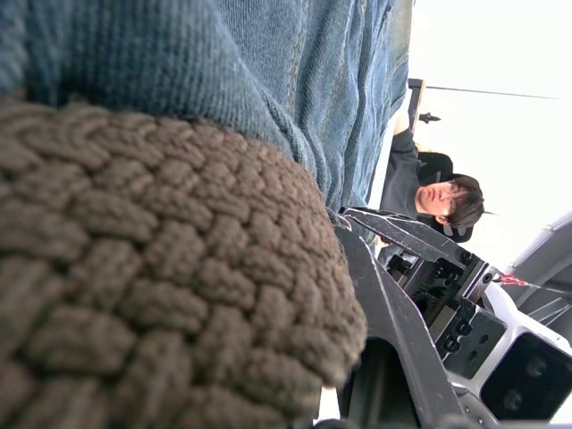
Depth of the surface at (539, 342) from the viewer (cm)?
About 15.5 centimeters.
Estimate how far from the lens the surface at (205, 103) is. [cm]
Depth: 6.0 centimeters.
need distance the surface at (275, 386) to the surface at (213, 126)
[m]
I'd say 0.042 meters.
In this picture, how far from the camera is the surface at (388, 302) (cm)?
About 6.7 centimeters from the camera.
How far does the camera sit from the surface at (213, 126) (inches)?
That's 2.4 inches.
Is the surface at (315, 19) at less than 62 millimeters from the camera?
No.
